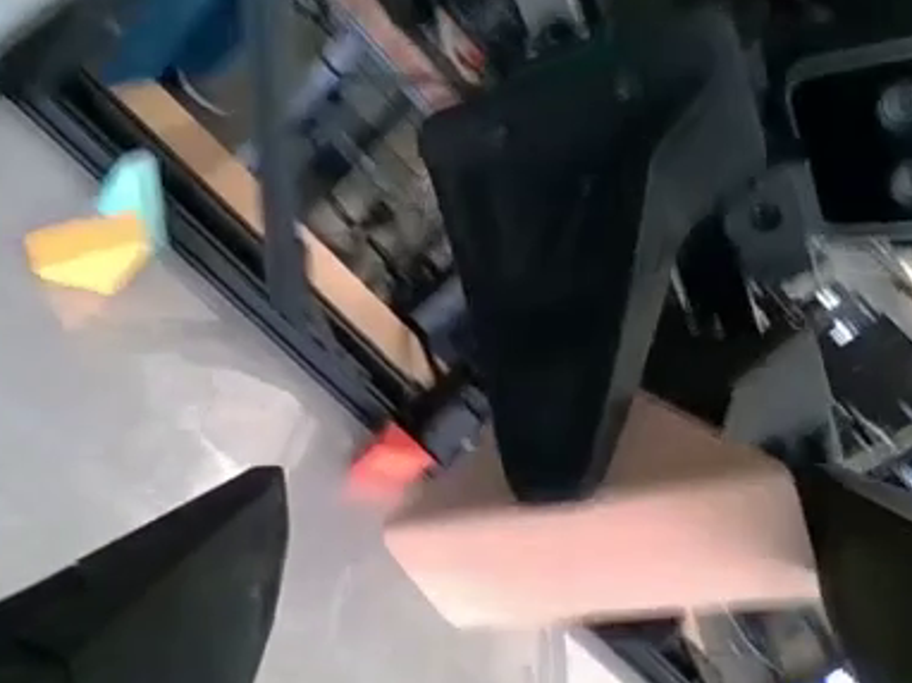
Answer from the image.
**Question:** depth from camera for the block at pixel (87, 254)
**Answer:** 42.0 centimeters

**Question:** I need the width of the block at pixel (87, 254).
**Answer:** 3.8 centimeters

